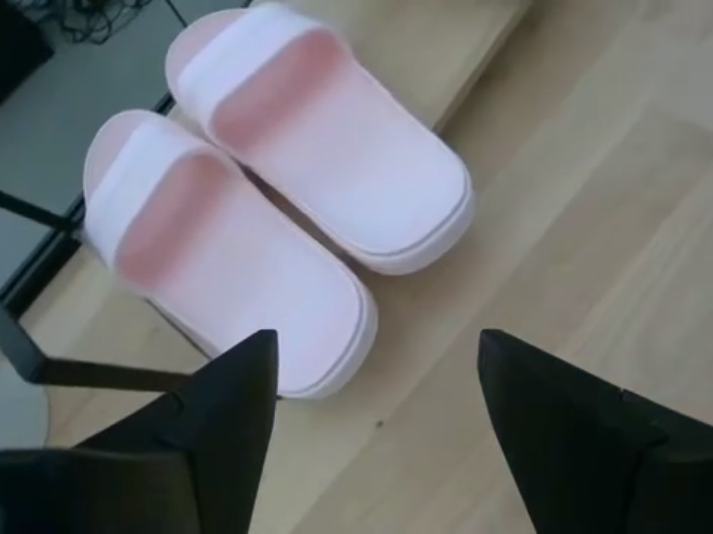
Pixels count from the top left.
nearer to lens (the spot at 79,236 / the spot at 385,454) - the spot at 385,454
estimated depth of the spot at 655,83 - 306 millimetres
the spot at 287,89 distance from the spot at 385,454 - 225 millimetres
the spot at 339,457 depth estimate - 294 millimetres
